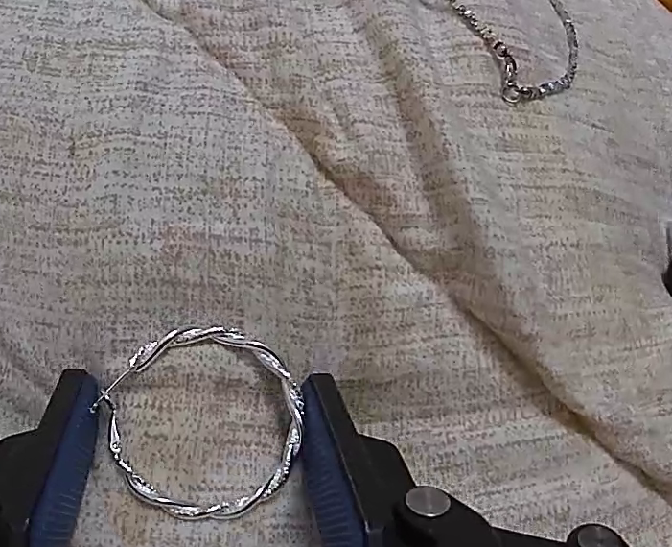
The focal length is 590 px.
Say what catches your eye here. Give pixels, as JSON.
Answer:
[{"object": "twisted silver hoop", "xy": [200, 424]}]

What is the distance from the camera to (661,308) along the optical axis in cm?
13.6

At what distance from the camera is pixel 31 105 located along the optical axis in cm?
10.7

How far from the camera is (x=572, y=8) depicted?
0.591 ft

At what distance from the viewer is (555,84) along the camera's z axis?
156 millimetres

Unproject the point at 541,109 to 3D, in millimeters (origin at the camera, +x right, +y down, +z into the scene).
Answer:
(57, -42, 148)

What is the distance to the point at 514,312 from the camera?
4.82 inches

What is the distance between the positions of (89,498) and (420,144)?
9.9 cm

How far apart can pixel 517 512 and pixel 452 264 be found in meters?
0.052

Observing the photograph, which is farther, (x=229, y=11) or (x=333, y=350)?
(x=229, y=11)

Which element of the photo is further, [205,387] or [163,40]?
[163,40]

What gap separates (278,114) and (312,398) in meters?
0.061

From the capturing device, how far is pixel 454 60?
145mm

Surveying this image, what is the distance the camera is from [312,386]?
10.3cm

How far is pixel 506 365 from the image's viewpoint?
11.8 centimetres

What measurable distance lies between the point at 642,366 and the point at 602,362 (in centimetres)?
1.4

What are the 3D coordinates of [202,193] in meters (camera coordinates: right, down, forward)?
(-0.026, -0.016, 0.113)
